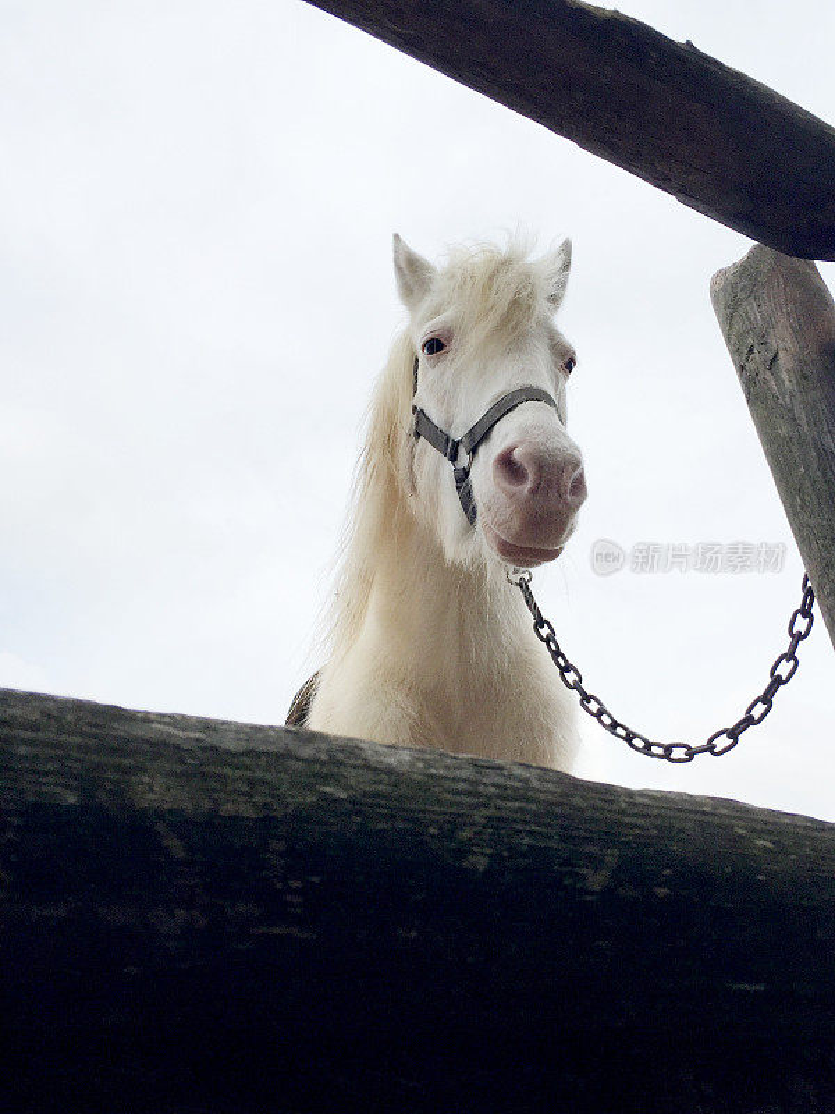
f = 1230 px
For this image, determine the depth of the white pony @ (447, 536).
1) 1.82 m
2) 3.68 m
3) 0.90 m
1)

